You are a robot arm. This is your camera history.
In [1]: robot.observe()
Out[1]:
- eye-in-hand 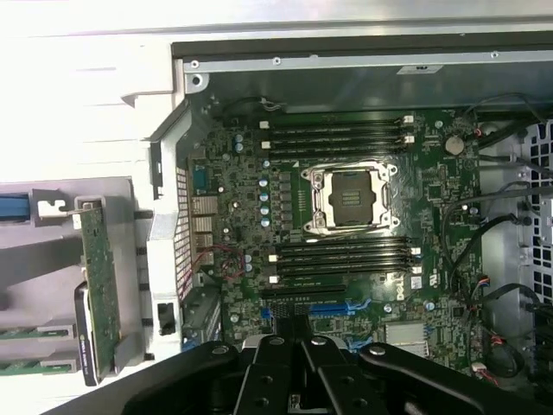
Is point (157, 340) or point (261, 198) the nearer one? Point (157, 340) is closest.
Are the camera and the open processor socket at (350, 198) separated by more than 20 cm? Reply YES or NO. YES.
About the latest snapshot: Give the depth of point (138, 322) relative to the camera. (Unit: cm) It's about 37.5 cm away.
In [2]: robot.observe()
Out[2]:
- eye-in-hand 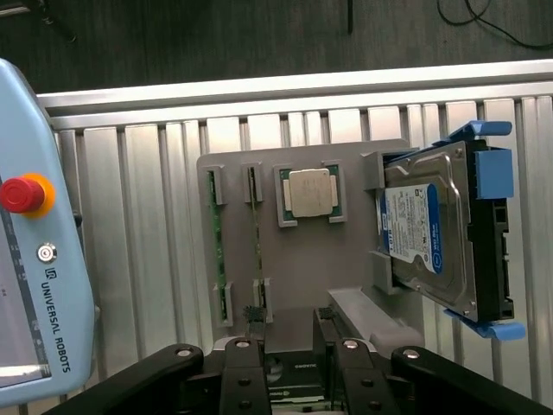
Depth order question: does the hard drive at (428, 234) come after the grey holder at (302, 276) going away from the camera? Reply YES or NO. NO.
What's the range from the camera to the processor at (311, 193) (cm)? Roughly 31.5 cm from the viewpoint.
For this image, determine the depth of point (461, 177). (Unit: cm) About 18.8 cm.
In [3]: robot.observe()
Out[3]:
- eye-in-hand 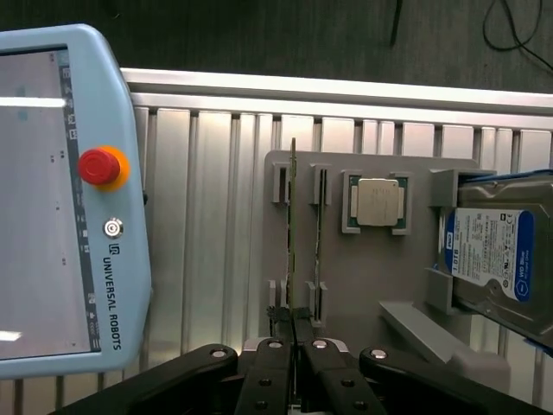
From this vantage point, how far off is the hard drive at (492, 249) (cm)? It's about 24.6 cm away.
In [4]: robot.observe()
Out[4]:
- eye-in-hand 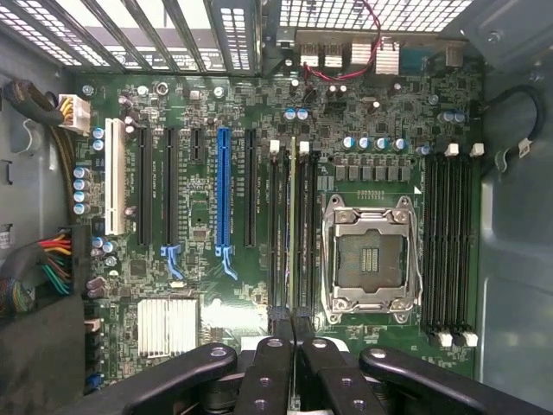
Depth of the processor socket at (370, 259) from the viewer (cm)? Its depth is about 27.1 cm.
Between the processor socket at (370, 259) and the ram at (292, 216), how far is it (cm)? They're about 7.2 cm apart.
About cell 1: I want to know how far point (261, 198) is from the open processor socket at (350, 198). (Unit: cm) Close to 9.3 cm.
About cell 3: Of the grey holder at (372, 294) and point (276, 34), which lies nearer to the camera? The grey holder at (372, 294) is the nearer one.
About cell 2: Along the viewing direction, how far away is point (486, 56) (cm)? 123.2 cm, roughly.
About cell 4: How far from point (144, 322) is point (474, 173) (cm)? I get 28.7 cm.
